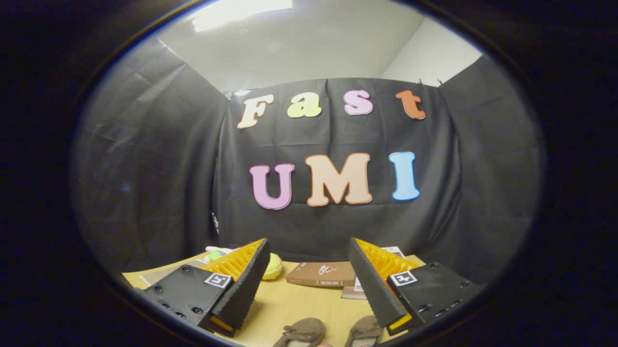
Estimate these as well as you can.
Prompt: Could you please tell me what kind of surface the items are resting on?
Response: A light wooden tabletop

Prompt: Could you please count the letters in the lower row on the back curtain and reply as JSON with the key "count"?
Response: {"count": 3}

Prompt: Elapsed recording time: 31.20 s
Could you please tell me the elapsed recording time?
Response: The elapsed recording time is 31.20 s.

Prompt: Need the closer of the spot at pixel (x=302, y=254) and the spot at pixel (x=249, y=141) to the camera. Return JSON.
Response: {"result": "spot at pixel (x=302, y=254)"}

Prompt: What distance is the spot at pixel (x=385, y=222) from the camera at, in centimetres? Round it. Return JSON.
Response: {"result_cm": 82}

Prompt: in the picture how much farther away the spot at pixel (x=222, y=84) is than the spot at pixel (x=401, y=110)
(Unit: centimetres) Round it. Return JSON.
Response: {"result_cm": 43}

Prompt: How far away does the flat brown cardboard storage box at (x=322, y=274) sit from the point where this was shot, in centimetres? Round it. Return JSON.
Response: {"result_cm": 51}

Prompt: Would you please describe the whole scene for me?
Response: A fisheye view shows a light wooden table surrounded by black curtains, with colourful cut-out letters fixed to the one at the back. Two black and yellow gripper fingers with square markers reach in from the lower edge. Between and around them are a flat brown box, a yellow item and a pair of brown, fuzzy-looking objects.

